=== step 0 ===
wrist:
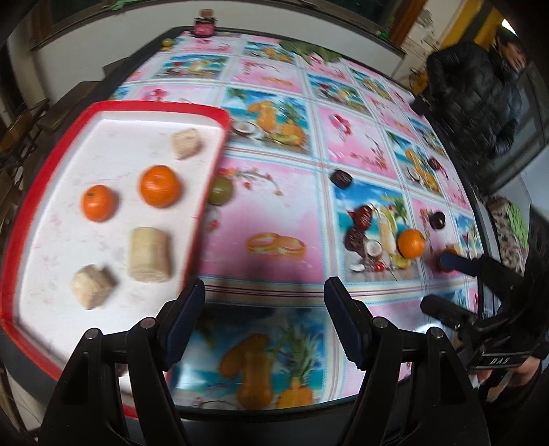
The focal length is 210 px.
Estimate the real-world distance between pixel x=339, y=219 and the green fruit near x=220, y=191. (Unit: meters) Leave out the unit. 0.13
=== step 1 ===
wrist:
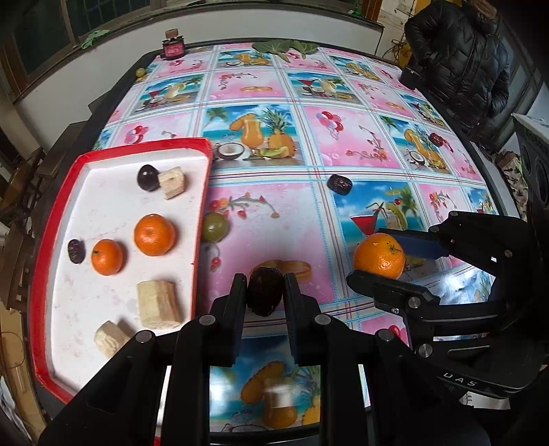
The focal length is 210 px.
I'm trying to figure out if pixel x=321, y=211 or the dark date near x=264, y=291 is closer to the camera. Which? dark date near x=264, y=291
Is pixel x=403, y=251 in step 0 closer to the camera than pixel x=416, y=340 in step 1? no
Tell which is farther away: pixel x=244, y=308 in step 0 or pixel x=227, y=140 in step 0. pixel x=227, y=140 in step 0
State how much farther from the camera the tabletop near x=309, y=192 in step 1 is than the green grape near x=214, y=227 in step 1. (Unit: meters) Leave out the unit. 0.04
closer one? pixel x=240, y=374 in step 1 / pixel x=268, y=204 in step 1 pixel x=240, y=374 in step 1
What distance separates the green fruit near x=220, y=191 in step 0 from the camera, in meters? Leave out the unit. 0.18
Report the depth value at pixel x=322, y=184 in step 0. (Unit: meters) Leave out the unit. 0.23
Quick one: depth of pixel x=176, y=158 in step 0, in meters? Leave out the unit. 0.20
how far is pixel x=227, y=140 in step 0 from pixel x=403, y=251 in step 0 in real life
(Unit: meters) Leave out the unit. 0.24
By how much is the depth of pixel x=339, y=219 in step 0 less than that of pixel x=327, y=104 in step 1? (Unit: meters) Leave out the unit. 0.08
